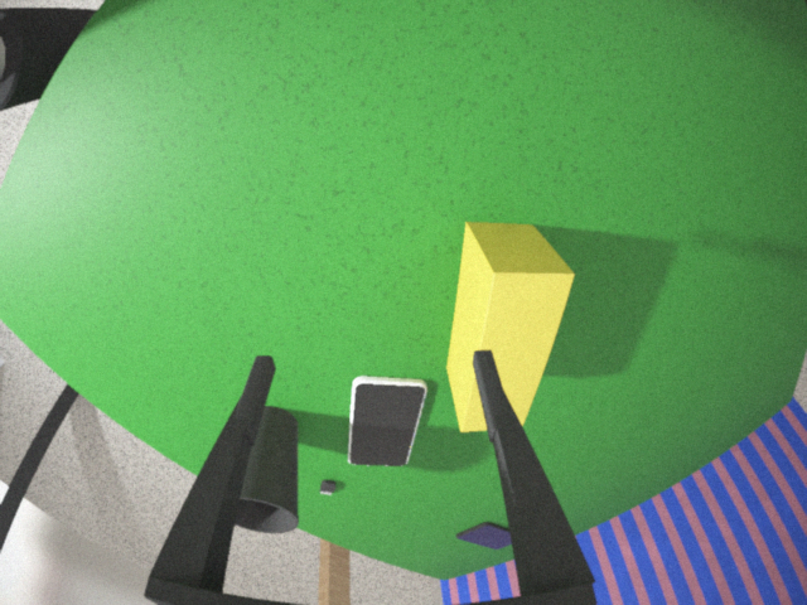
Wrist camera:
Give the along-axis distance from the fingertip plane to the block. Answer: 0.086 metres
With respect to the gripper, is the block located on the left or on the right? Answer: right
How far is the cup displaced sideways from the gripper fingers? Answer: 0.101 metres to the left
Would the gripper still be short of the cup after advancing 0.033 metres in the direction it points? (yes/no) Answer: yes
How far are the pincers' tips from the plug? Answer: 0.397 metres
